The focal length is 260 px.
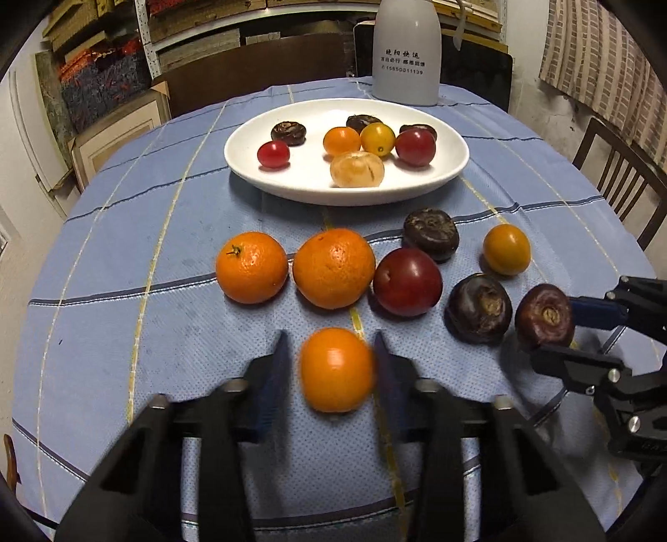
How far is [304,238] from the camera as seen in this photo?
18.9 cm

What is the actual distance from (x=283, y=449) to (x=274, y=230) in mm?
153

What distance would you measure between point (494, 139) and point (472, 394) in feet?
1.26

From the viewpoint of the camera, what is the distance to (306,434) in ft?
0.36

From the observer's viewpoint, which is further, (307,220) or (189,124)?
(189,124)

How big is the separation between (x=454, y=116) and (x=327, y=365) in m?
0.47

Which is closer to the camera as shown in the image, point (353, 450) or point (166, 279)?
point (353, 450)

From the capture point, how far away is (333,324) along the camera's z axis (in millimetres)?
147

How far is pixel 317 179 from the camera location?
22.3cm

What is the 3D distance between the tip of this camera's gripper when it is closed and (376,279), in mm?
42

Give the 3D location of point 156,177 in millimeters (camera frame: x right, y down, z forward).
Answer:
(-244, -135, 282)

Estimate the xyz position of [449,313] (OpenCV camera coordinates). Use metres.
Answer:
(0.069, 0.023, 0.137)

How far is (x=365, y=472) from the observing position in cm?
9.5

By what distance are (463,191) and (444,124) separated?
10.4 centimetres

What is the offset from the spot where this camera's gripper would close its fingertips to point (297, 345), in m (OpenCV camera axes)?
(-0.018, 0.006, 0.010)

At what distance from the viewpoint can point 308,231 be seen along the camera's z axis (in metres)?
0.19

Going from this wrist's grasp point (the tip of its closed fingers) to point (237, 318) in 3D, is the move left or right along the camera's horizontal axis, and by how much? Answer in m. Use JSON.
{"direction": "left", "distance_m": 0.058}

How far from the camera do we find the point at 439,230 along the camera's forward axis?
16.1 cm

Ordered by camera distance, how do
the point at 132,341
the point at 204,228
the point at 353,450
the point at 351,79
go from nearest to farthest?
the point at 353,450, the point at 132,341, the point at 204,228, the point at 351,79

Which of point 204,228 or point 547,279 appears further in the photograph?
point 204,228

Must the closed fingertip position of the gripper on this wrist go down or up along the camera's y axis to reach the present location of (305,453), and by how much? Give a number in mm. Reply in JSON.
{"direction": "down", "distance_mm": 53}

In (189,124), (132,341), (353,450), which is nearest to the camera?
(353,450)

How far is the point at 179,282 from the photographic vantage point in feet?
0.56

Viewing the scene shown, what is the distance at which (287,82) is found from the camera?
90.8 centimetres

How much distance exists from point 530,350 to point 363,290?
97mm

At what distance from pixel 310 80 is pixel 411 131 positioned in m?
1.05

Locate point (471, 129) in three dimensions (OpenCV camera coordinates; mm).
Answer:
(232, -238, 327)
